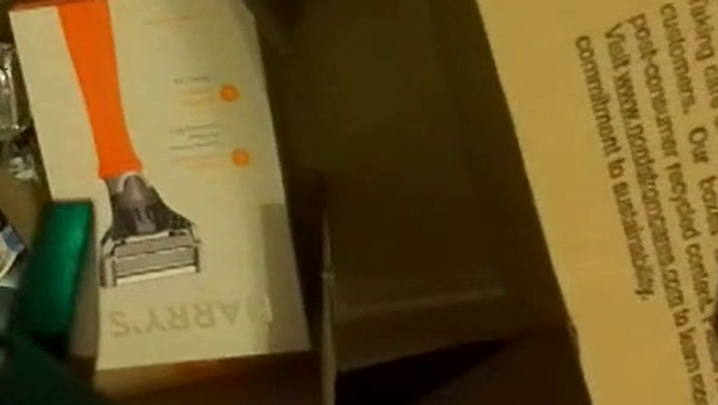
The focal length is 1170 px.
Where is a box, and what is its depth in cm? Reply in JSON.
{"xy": [139, 56], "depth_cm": 52.3}
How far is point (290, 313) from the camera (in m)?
0.57
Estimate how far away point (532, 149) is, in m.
0.30
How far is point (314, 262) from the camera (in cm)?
56.8
